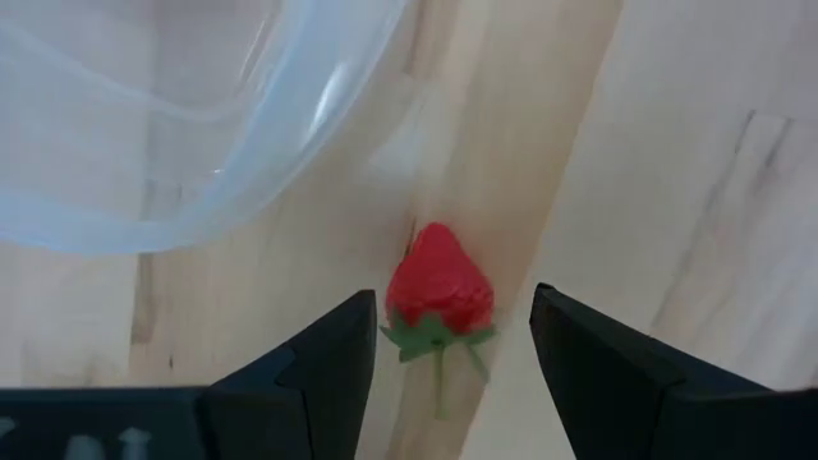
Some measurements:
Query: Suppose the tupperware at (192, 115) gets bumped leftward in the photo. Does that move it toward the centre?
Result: No
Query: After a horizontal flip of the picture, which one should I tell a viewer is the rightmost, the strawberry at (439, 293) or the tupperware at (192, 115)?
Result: The tupperware
